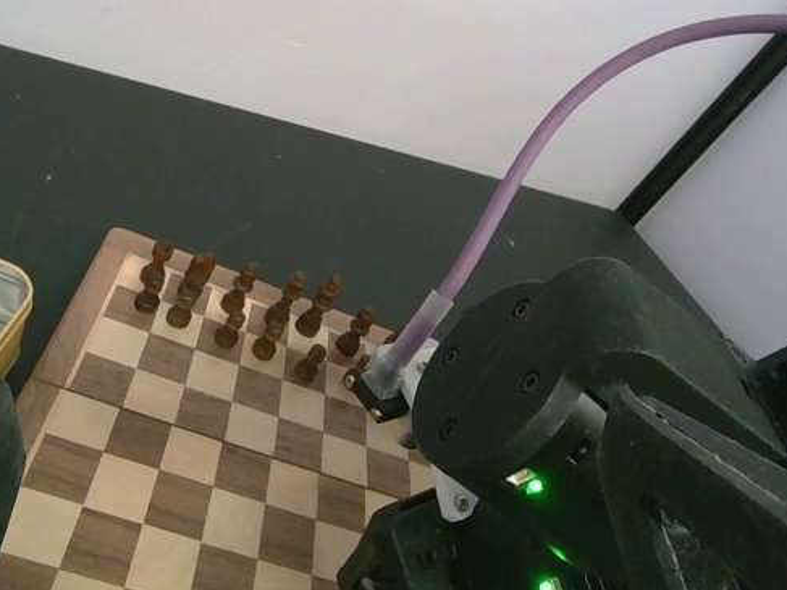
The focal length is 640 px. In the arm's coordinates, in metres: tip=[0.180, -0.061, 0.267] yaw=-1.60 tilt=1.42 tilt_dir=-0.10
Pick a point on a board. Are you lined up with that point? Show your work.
Board: at (189, 471)
Going straight down, the gripper lands: below the picture
Error right in the picture ≈ 0.033 m
Error up in the picture ≈ 0.139 m
Picture right, in the arm's axes = (cos(yaw), sin(yaw)) = (cos(-1.60), sin(-1.60)) = (-0.029, -1.000)
Picture up, in the arm's axes = (-sin(yaw), cos(yaw)) = (1.000, -0.029)
Move = error right × picture right + error up × picture up = 0.033 × (-0.029, -1.000) + 0.139 × (1.000, -0.029) = (0.138, -0.037) m
Goal = tip + move = (0.180, -0.061) + (0.138, -0.037) = (0.318, -0.098) m
Length of the move = √(0.138² + (-0.037)²) = 0.143 m
Lined up (within 0.02 m)? 0.143 ≥ 0.02, so no
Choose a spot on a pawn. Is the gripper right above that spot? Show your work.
Pawn: at (348, 343)
Going straight down, the gripper lands: below the picture
Error right in the picture ≈ 0.127 m
Error up in the picture ≈ 0.260 m
Picture right, in the arm's axes = (cos(yaw), sin(yaw)) = (cos(-1.60), sin(-1.60)) = (-0.029, -1.000)
Picture up, in the arm's axes = (-sin(yaw), cos(yaw)) = (1.000, -0.029)
Move = error right × picture right + error up × picture up = 0.127 × (-0.029, -1.000) + 0.260 × (1.000, -0.029) = (0.256, -0.135) m
Goal = tip + move = (0.180, -0.061) + (0.256, -0.135) = (0.436, -0.196) m
Length of the move = √(0.256² + (-0.135)²) = 0.289 m
Lined up (within 0.02 m)? 0.289 ≥ 0.02, so no
